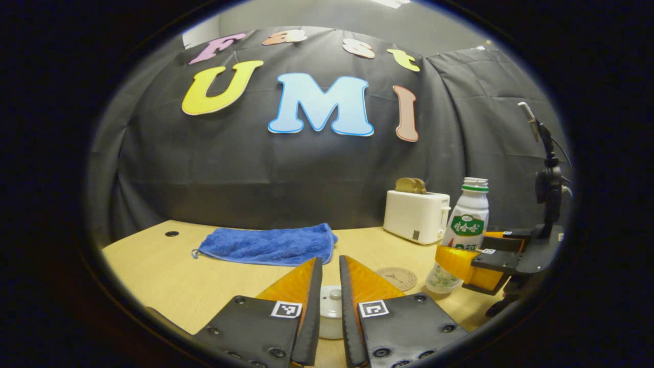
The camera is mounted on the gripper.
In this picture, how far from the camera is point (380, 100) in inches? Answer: 24.7 in
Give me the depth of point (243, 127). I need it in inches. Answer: 19.6 in
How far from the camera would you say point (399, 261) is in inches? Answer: 13.7 in
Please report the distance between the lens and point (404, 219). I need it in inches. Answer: 20.1 in
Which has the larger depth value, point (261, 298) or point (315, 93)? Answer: point (315, 93)
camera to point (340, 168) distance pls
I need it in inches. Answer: 23.5 in
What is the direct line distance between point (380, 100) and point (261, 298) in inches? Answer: 31.7 in
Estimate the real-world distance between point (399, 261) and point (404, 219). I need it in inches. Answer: 7.9 in
